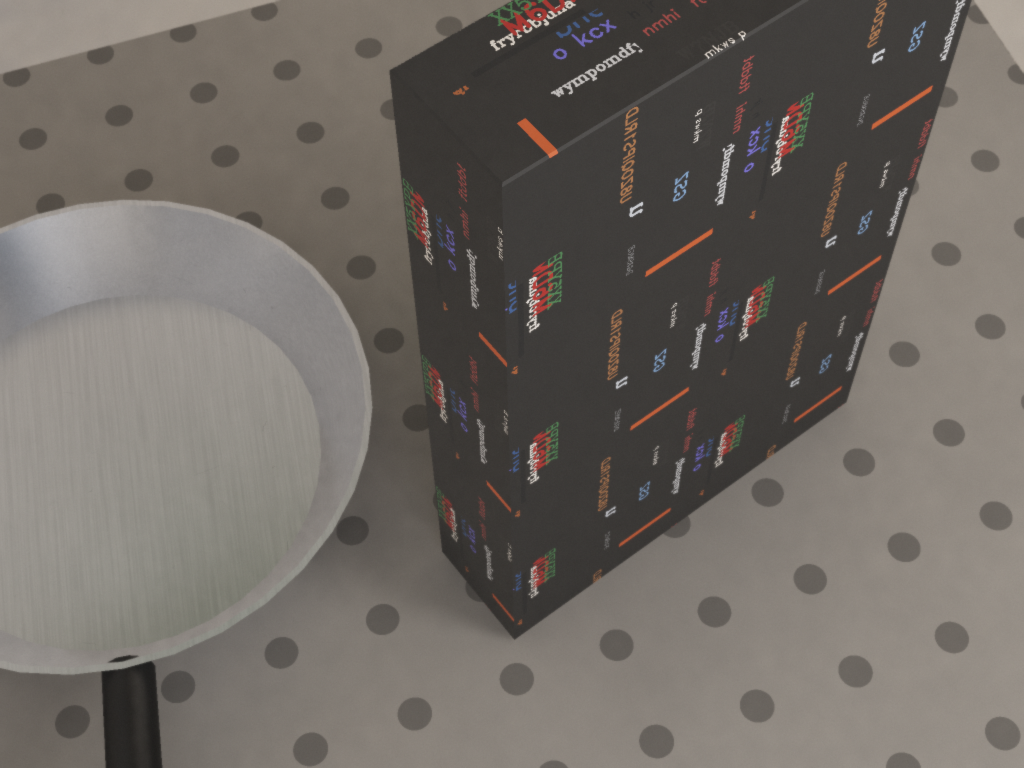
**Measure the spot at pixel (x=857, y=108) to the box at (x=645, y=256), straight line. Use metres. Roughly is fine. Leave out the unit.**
0.09

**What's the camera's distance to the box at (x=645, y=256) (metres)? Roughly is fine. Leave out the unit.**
0.54

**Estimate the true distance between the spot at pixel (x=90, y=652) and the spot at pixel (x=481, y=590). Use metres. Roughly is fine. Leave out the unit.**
0.17

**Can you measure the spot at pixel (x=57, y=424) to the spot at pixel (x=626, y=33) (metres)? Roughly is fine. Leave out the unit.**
0.40

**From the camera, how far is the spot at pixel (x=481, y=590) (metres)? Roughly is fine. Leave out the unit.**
0.73

